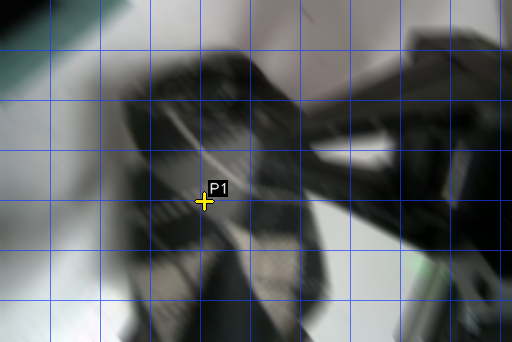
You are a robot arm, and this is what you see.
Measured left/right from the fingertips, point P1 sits 2 mm to the left.
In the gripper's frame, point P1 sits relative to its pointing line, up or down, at 18 mm up.
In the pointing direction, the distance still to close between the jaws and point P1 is 33 mm.
